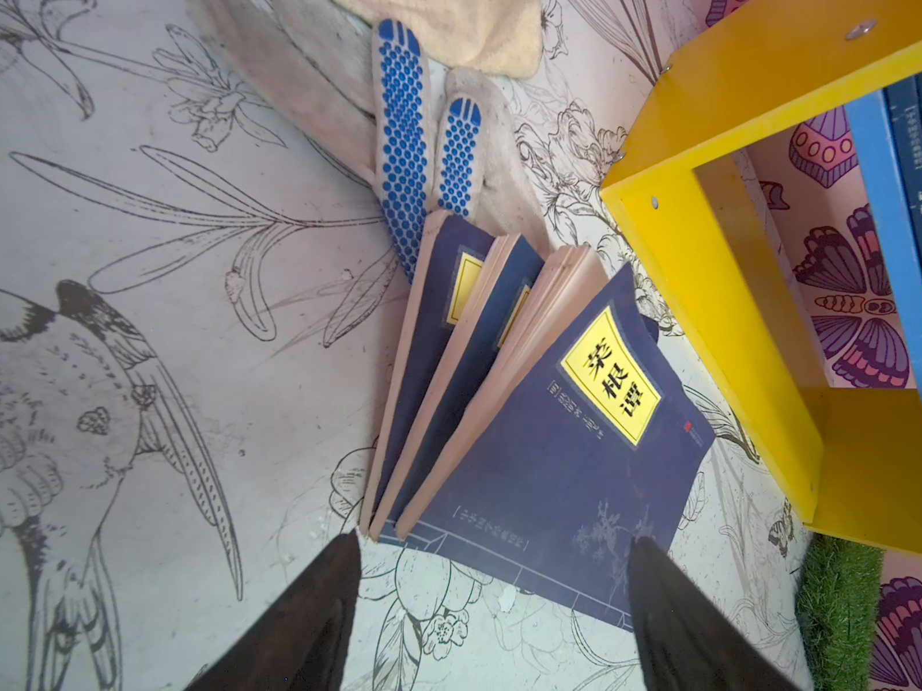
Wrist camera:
Q1. Would a small move of the gripper to the camera's left take it farther from the navy book at 573,478? Return JSON.
A1. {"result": "yes"}

Q2. Would pushing the blue book at 903,106 toward the navy book at 573,478 send it rightward in this image? Return JSON.
A2. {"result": "no"}

